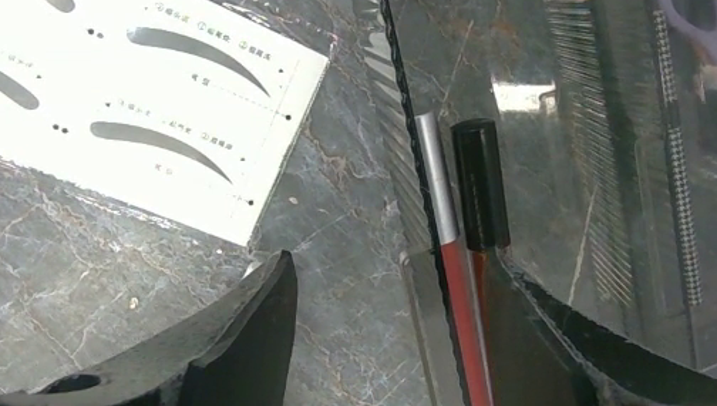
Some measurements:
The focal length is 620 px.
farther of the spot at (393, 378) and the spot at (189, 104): The spot at (393, 378)
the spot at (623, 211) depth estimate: 26.6 centimetres
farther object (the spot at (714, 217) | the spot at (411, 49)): The spot at (714, 217)
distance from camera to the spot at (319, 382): 26.8 centimetres
